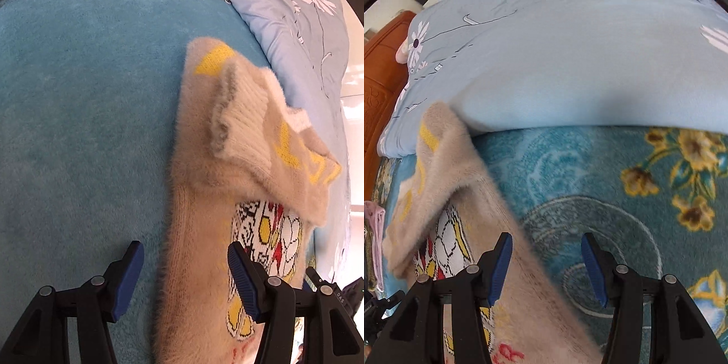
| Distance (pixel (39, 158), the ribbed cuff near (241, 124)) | 0.131 metres |
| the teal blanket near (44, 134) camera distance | 0.089 metres |
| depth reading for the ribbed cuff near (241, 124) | 0.117 metres |
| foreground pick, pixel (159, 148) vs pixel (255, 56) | Pixel (159, 148) |
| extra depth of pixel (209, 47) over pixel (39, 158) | 0.042 metres |
